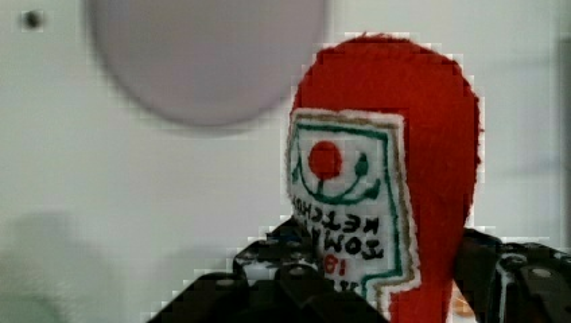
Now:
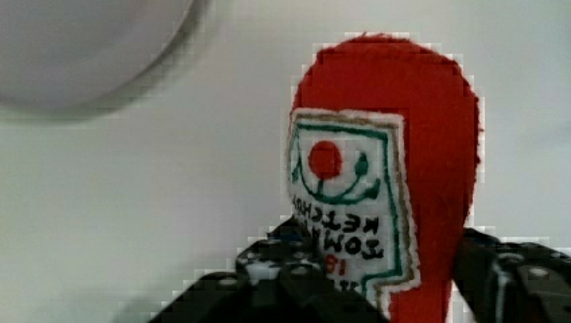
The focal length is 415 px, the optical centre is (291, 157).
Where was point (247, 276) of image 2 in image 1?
on the gripper
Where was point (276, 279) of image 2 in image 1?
on the gripper
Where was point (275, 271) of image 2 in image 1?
on the gripper
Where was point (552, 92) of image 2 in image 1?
hidden
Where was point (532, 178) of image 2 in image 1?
hidden
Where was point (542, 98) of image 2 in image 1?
hidden
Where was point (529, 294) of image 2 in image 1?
on the gripper
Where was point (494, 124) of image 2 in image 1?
hidden
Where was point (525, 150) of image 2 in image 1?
hidden
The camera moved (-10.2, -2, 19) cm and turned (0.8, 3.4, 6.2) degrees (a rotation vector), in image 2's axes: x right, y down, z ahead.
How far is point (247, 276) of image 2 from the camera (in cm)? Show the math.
Same point in image 1: it moves with the camera, so can't triangulate
Depth by eye: about 11.0 cm
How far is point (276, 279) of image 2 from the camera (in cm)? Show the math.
Same point in image 1: it moves with the camera, so can't triangulate
Depth by eye: about 10.9 cm
